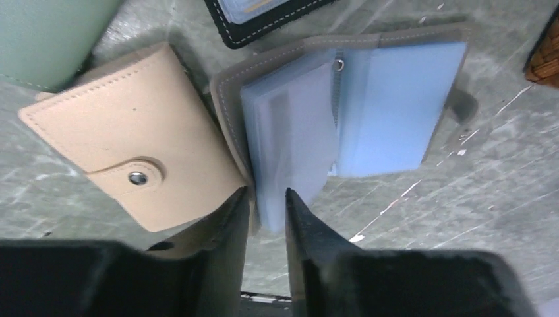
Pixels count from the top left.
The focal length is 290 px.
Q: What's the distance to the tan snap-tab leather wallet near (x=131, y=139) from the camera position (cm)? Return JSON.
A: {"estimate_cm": 14.3}
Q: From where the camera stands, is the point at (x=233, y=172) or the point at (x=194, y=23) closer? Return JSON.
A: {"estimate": "point at (x=194, y=23)"}
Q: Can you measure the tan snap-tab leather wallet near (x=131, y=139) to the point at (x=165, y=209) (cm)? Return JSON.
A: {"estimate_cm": 5.5}
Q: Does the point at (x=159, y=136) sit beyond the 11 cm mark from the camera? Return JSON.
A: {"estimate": true}
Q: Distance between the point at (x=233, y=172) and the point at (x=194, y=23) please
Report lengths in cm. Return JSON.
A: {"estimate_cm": 8.4}
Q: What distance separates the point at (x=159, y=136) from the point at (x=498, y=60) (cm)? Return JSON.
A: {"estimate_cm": 21.1}
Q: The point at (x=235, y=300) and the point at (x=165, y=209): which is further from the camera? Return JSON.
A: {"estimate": "point at (x=165, y=209)"}
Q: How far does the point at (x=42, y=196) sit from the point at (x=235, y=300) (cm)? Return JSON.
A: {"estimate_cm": 16.8}
